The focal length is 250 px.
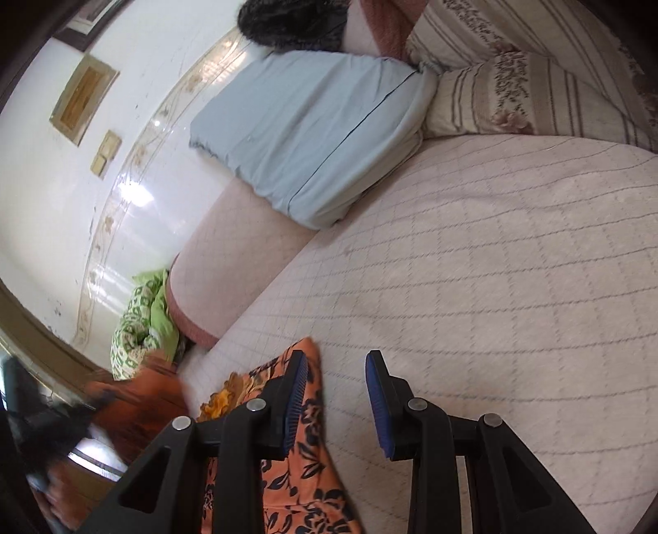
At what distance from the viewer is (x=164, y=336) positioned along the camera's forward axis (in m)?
0.547

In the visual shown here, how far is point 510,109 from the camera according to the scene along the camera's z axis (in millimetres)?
202

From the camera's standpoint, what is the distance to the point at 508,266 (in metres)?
0.170

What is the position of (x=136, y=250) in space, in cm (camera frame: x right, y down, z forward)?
(-74.4, -14.3, 73.5)

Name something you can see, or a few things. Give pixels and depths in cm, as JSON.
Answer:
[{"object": "quilted sheet", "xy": [494, 267], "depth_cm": 18.1}, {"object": "light blue pillow", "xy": [313, 136], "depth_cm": 36.3}]

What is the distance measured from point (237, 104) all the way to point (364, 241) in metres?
0.467

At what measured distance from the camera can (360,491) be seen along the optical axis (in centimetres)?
15.1

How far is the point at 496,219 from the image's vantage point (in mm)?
199

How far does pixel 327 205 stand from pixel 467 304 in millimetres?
270

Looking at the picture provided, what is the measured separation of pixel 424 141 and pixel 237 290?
51.7 cm

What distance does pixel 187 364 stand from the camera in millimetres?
671

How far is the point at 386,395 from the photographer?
83 millimetres

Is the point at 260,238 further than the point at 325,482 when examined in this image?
Yes

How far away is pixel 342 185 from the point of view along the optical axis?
0.369m

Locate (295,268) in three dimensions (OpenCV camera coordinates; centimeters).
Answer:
(-7.0, -3.6, 47.4)

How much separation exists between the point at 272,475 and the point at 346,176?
1.358 feet

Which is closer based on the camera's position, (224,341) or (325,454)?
(325,454)

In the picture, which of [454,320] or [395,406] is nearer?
[395,406]
